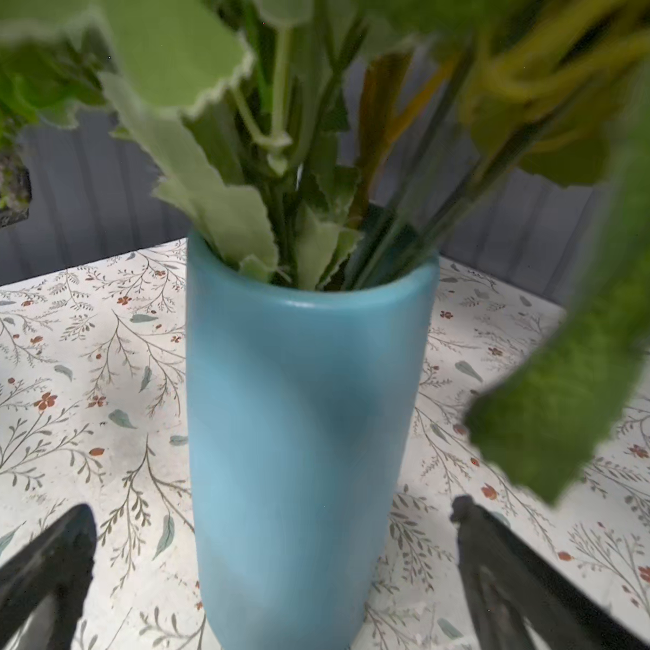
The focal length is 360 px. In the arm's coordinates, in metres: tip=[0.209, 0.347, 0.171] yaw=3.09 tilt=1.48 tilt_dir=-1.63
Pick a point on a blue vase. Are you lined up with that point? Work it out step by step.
Blue vase: pixel (303, 364)
Where the gripper would land if it went straight down: below the picture
Gap right in the picture: about 0.004 m
Gap up in the picture: about 0.013 m
Picture right, in the arm's axes = (cos(yaw), sin(yaw)) = (cos(3.09), sin(3.09)) = (-0.999, 0.052)
Picture up, in the arm's axes = (-sin(yaw), cos(yaw)) = (-0.052, -0.999)
Move = gap right * picture right + gap up * picture up = 0.004 * (-0.999, 0.052) + 0.013 * (-0.052, -0.999) = (-0.005, -0.013) m
Goal = tip + move = (0.209, 0.347) + (-0.005, -0.013) = (0.204, 0.334) m
Distance to move = sqrt((-0.005)^2 + (-0.013)^2) = 0.014 m
Lined up (within 0.02 m)? 0.014 < 0.02, so yes
